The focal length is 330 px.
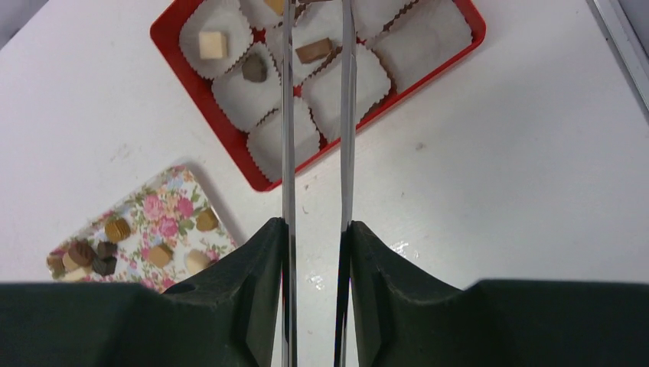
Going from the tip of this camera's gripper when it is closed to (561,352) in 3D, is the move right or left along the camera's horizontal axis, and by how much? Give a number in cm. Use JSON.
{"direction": "right", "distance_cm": 2.5}

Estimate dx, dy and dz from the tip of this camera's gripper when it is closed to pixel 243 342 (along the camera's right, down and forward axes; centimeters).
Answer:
(-1.2, 1.3, -8.5)

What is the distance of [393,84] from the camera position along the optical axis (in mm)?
330

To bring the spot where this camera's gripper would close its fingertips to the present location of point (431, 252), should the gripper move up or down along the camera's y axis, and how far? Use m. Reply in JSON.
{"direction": "down", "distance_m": 0.058}

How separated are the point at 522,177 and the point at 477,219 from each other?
59mm

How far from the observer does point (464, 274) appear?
0.36m

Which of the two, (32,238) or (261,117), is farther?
(32,238)

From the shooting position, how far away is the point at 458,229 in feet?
1.15

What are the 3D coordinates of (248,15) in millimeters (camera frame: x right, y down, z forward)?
(-76, -173, 342)

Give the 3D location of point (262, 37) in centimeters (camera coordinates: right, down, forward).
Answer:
(-6.1, -15.1, 34.3)

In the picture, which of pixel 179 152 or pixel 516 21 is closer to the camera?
pixel 516 21

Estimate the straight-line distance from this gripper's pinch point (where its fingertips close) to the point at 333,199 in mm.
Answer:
226

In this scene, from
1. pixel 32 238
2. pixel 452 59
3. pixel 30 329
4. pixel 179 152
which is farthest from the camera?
pixel 32 238

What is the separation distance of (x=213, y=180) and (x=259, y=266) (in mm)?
338

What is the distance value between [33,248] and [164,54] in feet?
1.32

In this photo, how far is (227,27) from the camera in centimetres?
35.2

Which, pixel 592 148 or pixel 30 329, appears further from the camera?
pixel 592 148

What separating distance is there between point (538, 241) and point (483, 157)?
4.01 inches

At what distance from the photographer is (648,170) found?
0.984ft

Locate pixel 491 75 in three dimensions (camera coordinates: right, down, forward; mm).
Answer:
(162, -103, 315)

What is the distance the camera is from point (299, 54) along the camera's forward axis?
33.3cm

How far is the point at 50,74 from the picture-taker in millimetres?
432

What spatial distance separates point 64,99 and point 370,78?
1.322 ft

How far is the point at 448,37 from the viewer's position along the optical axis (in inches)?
12.24

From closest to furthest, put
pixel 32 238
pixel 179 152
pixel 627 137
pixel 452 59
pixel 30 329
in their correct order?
pixel 30 329 → pixel 452 59 → pixel 627 137 → pixel 179 152 → pixel 32 238

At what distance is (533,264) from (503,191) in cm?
8.3

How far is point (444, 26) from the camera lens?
1.015 ft
